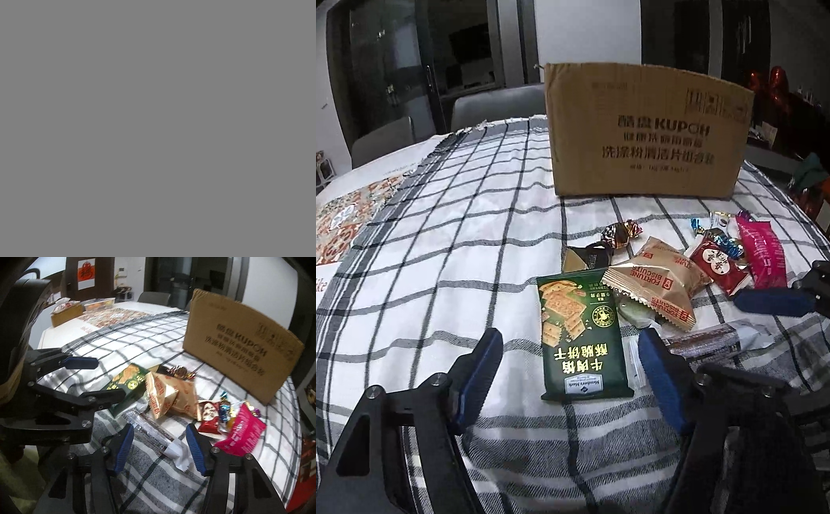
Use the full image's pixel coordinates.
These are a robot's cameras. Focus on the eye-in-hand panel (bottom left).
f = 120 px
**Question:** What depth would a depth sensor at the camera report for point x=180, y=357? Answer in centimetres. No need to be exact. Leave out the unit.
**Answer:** 26

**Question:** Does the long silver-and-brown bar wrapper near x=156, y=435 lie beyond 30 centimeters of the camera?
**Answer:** No

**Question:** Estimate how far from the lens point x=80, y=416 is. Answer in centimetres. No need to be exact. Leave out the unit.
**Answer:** 8

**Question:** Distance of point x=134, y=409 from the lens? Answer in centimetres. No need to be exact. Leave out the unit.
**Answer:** 16

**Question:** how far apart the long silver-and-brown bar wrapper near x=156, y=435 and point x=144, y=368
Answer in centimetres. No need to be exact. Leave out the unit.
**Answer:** 11

